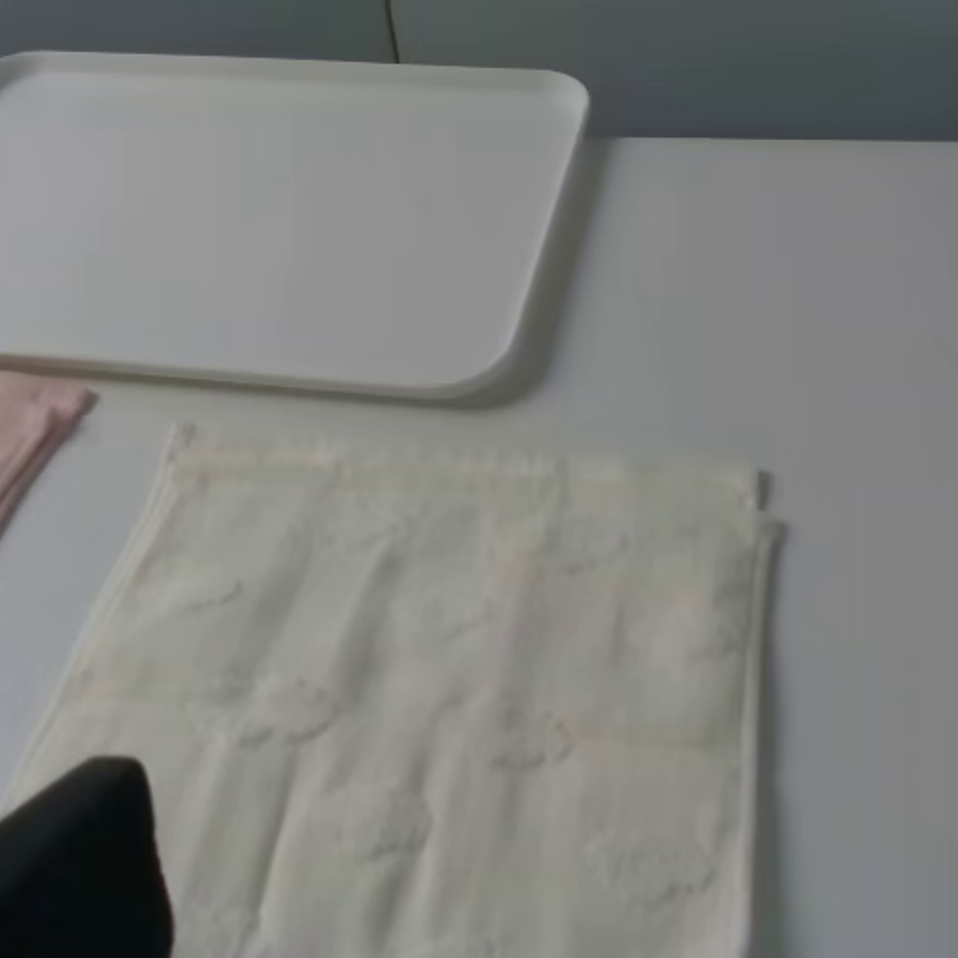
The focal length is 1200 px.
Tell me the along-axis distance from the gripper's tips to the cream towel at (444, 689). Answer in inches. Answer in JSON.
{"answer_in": 9.9}
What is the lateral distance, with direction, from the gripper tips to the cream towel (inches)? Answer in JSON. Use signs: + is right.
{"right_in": -2.0}
